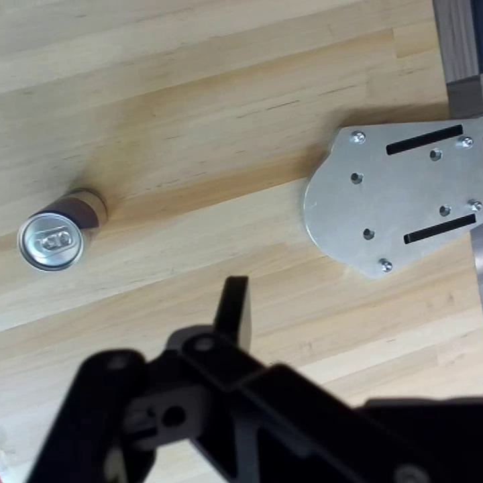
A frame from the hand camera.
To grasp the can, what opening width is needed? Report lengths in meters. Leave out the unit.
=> 0.051
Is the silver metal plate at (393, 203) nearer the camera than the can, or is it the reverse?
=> can
